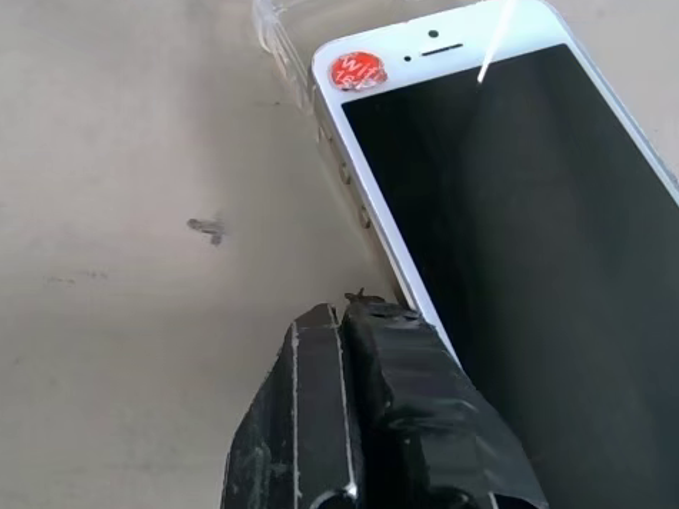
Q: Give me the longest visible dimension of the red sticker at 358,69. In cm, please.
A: 1.1 centimetres.
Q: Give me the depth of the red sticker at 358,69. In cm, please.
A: 11.4 centimetres.
